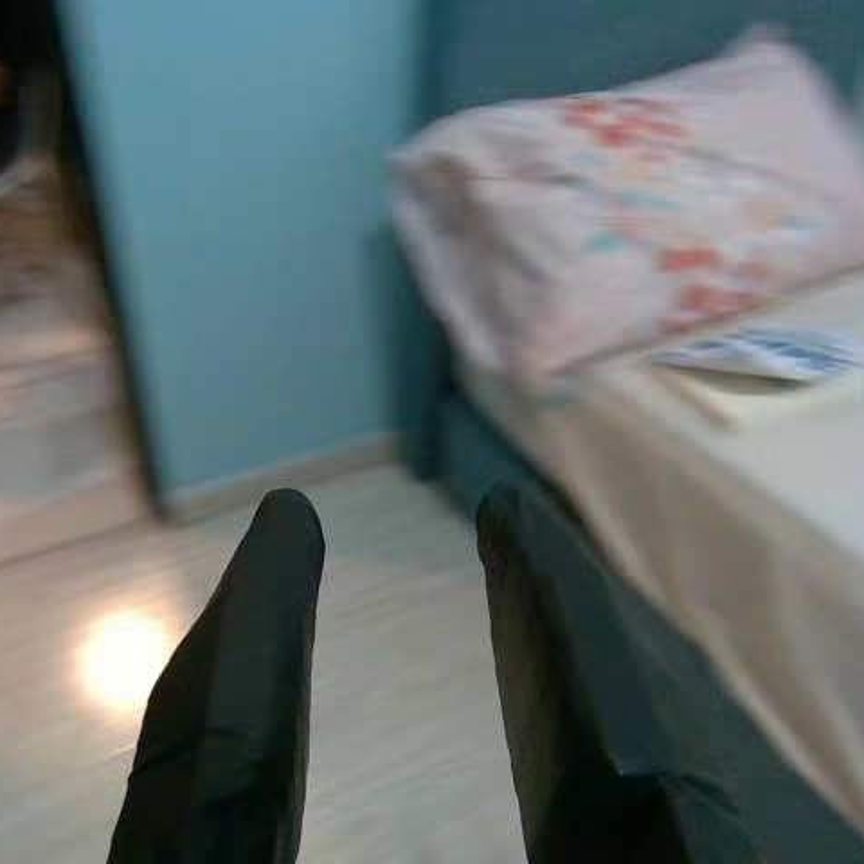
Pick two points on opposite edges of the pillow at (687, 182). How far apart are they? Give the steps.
Actual size ~ 61.6 cm
Opposite edges: (420, 275), (852, 126)
Size in the image = sqrt((852 - 420)**2 + (275 - 126)**2) = 457 px
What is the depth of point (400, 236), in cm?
108.1
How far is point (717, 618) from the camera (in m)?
0.74
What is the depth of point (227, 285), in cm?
100.1
